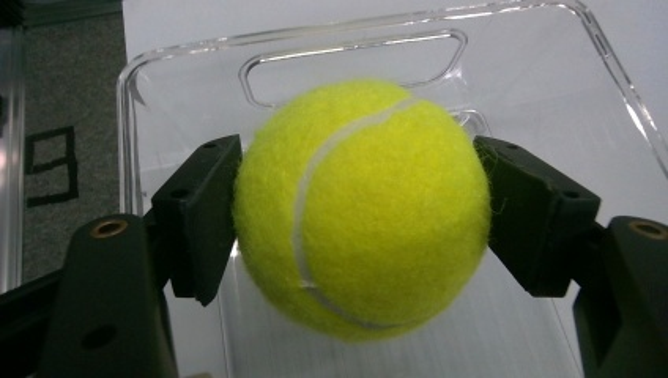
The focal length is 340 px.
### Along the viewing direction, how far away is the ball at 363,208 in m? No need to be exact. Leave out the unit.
0.08

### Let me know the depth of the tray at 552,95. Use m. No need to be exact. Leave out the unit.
0.19

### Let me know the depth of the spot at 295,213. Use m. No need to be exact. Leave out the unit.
0.08

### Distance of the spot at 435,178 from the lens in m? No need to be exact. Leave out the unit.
0.08

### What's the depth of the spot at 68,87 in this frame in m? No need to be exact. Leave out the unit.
0.95

